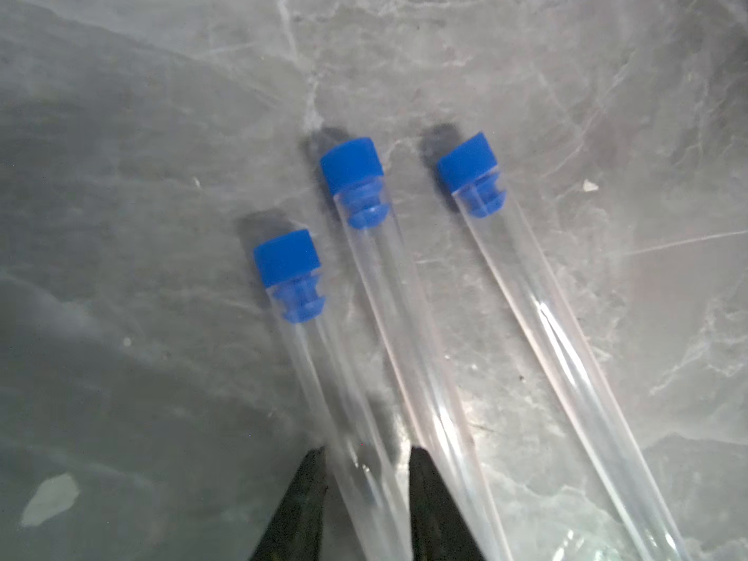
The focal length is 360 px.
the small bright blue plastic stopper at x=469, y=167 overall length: 0.8 in
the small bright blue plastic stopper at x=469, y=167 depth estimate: 3.9 in
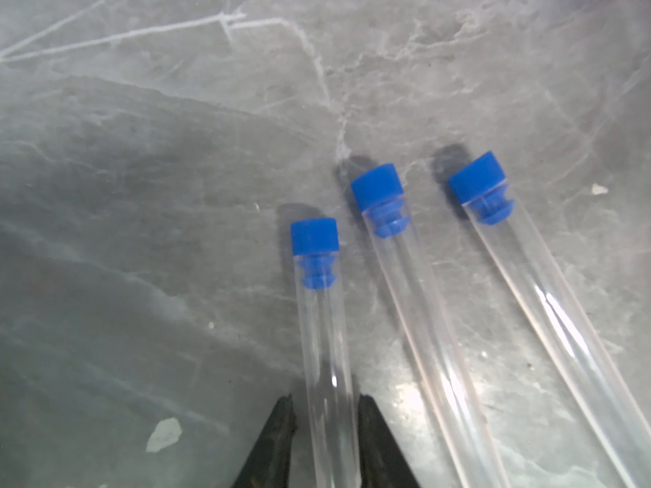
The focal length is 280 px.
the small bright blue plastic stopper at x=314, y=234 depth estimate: 3.5 in
